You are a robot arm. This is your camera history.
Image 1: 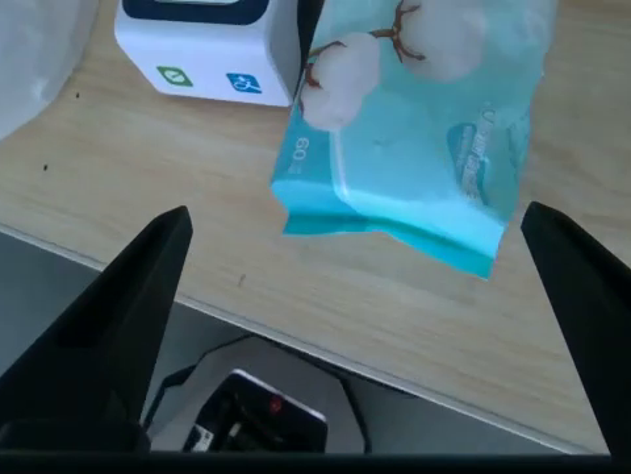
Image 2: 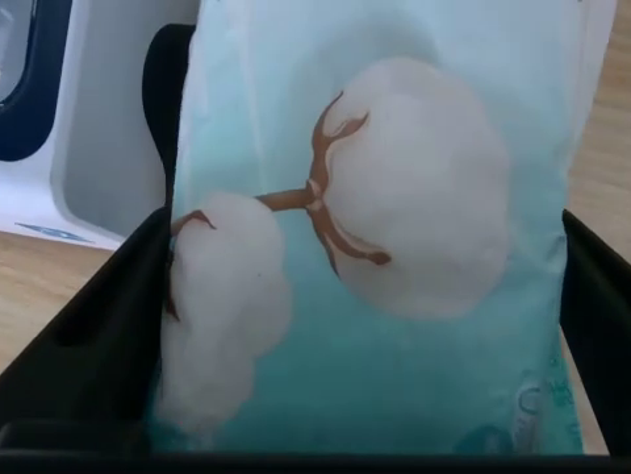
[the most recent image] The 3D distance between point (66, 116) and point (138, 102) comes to 1.1 inches.
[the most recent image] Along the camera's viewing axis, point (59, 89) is 4.1 inches out.
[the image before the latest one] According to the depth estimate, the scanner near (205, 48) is 8.7 inches from the camera.
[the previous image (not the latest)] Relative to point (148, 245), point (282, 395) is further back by 31.1 inches.
